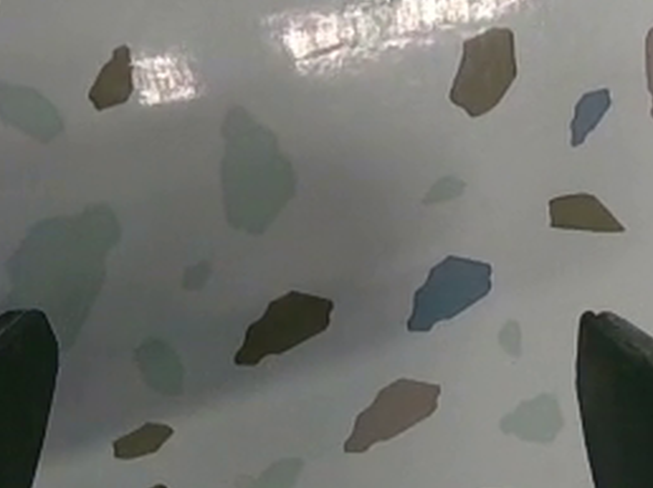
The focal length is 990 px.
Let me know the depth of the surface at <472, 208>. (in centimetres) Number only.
18.0
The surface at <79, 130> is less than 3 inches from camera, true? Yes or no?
No
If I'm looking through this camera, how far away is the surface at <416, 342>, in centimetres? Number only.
18.7
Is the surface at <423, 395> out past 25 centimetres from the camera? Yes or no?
No
